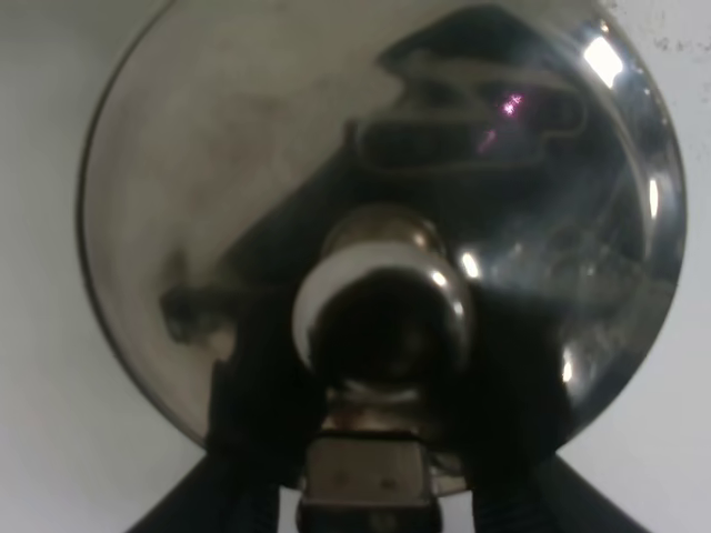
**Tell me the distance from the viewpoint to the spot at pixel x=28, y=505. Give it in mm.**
183mm.

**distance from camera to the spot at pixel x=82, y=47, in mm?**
150mm.

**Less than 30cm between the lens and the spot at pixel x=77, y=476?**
Yep.

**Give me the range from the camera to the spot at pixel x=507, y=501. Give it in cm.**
10.0cm.

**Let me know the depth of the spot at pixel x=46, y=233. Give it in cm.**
16.2cm.

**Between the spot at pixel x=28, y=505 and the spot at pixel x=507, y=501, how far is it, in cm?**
14.2cm.

